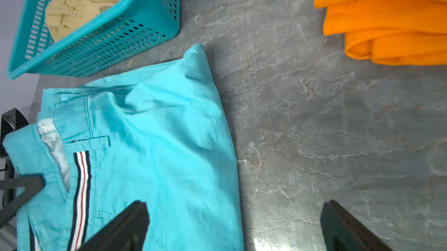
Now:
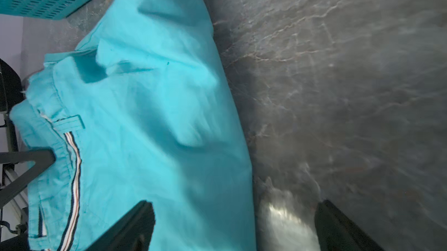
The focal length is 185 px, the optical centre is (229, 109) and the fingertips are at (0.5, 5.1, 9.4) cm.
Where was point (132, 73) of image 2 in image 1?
[166, 107]
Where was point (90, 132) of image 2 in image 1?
[116, 149]
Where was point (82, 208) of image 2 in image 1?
[93, 215]
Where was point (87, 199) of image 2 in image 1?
[100, 206]
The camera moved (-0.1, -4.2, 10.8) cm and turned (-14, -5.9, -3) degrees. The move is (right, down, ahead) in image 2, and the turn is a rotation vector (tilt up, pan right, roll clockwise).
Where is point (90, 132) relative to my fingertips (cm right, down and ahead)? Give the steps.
In image 1: (116, 149)
Lens distortion: small
With the camera's turn undone = (116, 149) rotated by (14, 5.9, 3) degrees = (142, 97)
Parallax in x = 142 - 90 = 52 px
Pixels from centre = 142 - 229 = -87 px
Depth = (focal length × move right - pixels from centre × move ahead) / parallax = (185 × (-0.1) - (-87) × 10.8) / 52 = (-18.5 - (-939.6)) / 52 = 921.1 / 52 = 17.7 cm
Right of the camera ≈ -13.4 cm
Down from the camera ≈ 2.0 cm
From the fingertips = (right, down, depth) - fingertips = (-13.4, 2.0, 17.7) - (0.5, 5.1, 9.4) = (-13.9, -3.1, 8.3) cm
Would the fingertips close on that exact spot? no
